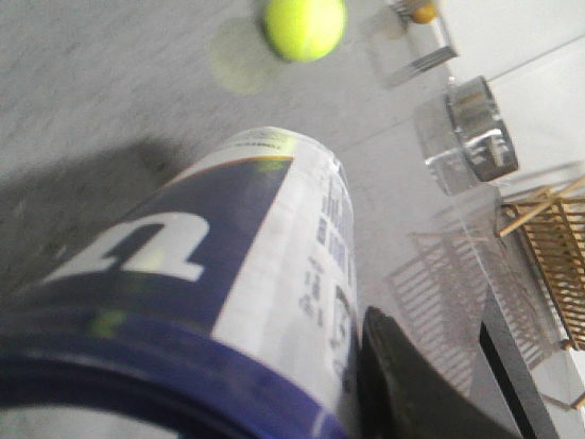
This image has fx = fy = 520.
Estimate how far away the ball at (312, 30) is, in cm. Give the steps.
Actual span ≈ 6.6 cm
Endpoints: (265, 30), (343, 30)
Span in pixels = 343 − 265 = 78 px
Depth = focal length × actual span ÷ span in pixels = 520 × 6.6 ÷ 78 = 44.0 cm
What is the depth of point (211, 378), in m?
0.076
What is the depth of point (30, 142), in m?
0.219
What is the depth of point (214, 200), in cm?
12.3
